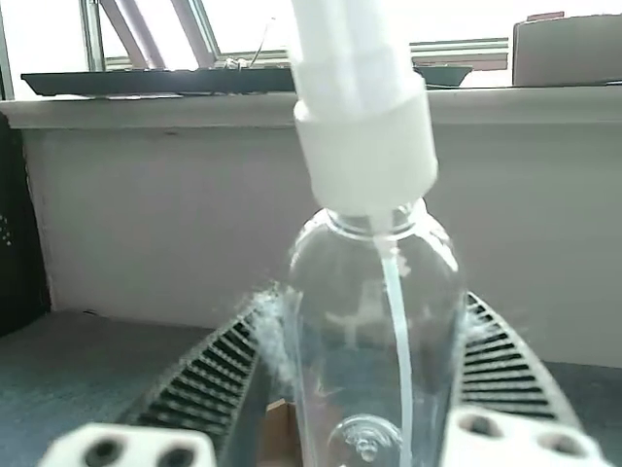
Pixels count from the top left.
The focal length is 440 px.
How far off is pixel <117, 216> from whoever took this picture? Roughly 0.549 m from the viewpoint.
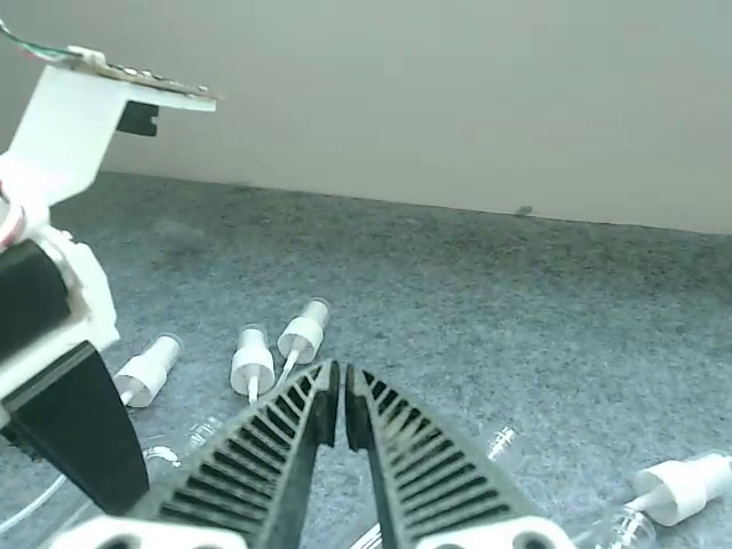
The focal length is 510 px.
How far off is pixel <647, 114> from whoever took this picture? Roughly 0.388 m from the viewpoint.
